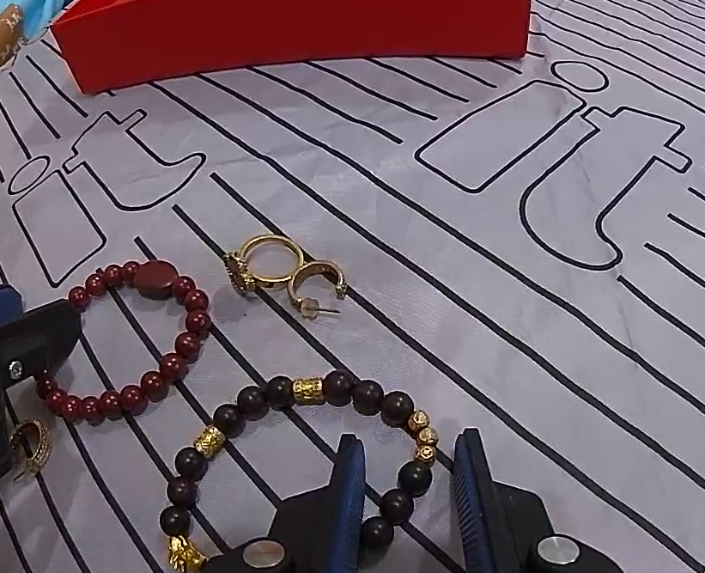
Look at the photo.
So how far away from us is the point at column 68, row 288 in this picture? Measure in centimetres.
It's roughly 17.8 centimetres from the lens.
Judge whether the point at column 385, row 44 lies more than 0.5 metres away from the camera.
no
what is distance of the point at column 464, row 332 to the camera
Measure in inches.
It's about 5.7 inches away.
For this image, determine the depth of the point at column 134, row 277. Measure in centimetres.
17.0 centimetres.
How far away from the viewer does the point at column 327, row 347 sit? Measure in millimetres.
148 millimetres, roughly.
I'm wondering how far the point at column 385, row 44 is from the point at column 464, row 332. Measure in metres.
Somewhere around 0.148 metres.
